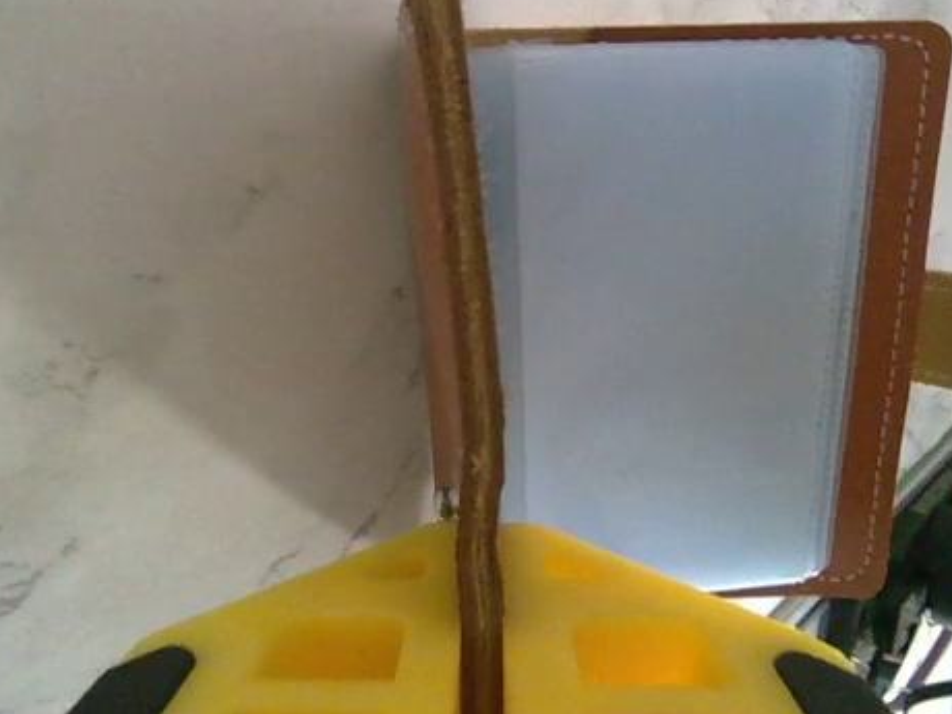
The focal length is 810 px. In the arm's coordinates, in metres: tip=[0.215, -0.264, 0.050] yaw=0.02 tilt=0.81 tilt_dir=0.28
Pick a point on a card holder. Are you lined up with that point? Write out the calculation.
Card holder: at (893, 296)
Spot straight below the gripper: (293, 448)
Gap right in the image ~ 0.082 m
Gap up in the image ~ 0.018 m
Image right, in the arm's axes = (cos(yaw), sin(yaw)) = (cos(0.02), sin(0.02)) = (1.000, 0.020)
Image up, in the arm's axes = (-sin(yaw), cos(yaw)) = (-0.020, 1.000)
Move = gap right * image right + gap up * image up = 0.082 * (1.000, 0.020) + 0.018 * (-0.020, 1.000) = (0.082, 0.020) m
Goal = tip + move = (0.215, -0.264) + (0.082, 0.020) = (0.297, -0.244) m
Length of the move = sqrt(0.082**2 + 0.020**2) = 0.084 m
Lined up (within 0.02 m)? 0.084 >= 0.02, so no
